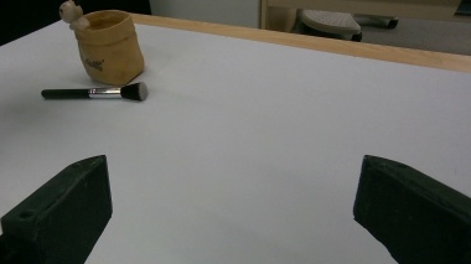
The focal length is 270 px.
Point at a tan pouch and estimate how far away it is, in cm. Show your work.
Location: (110, 52)
Edges: (81, 55), (137, 40)
Size in the image = √((137 − 81)² + (55 − 40)²) = 58 px
Real size ≈ 7.5 cm
Distance = focal length × real size ÷ size in the image = 270 × 7.5 ÷ 58 = 34.9 cm
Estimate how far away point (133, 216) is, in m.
0.217
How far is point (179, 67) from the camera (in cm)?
39.0
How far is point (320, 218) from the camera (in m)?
0.200
